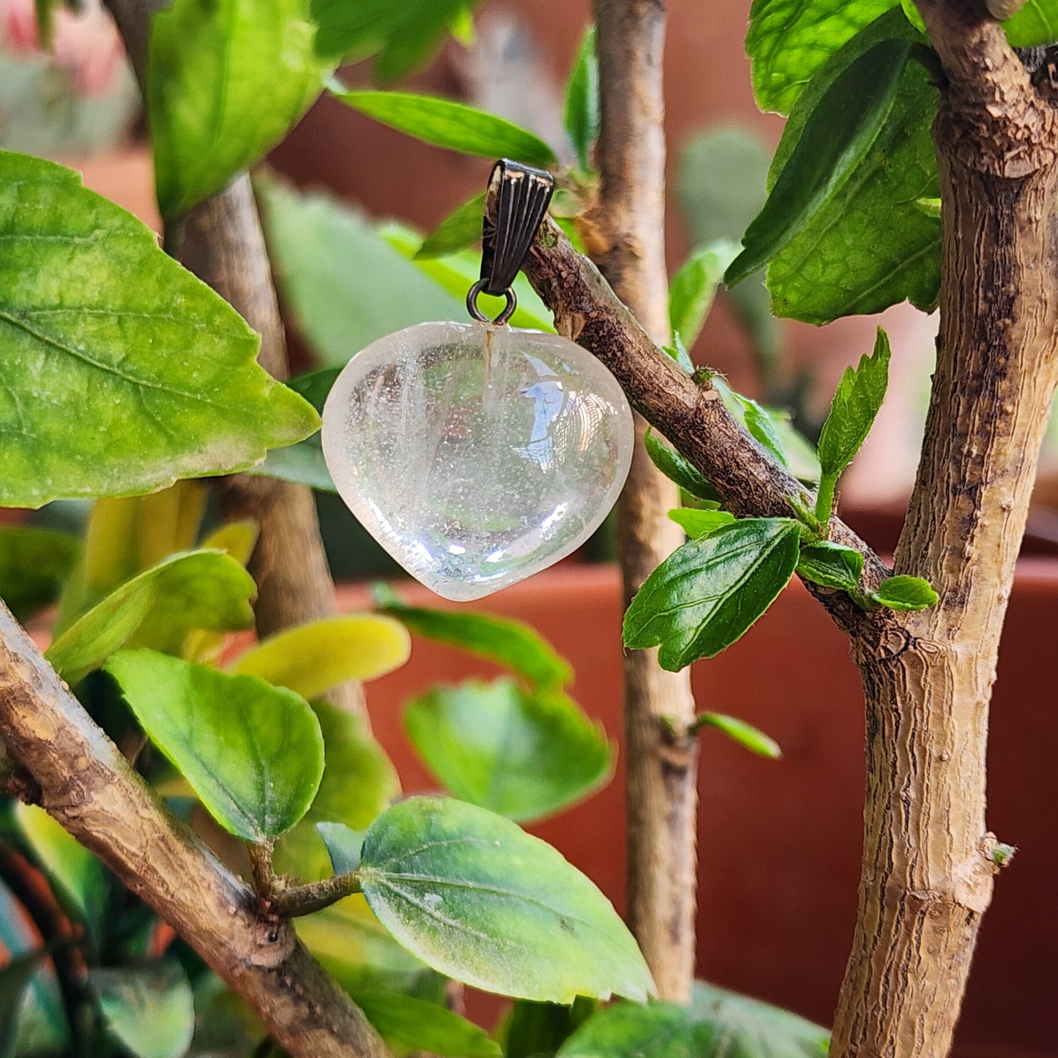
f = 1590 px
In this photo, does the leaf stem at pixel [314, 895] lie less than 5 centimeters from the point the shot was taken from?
No
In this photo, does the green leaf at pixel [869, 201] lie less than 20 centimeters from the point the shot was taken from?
Yes
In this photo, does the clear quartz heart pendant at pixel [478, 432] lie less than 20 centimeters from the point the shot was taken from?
Yes
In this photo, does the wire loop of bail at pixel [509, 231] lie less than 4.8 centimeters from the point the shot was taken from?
No
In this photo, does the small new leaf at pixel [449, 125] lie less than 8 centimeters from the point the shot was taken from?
No
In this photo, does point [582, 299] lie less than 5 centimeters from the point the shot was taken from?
No
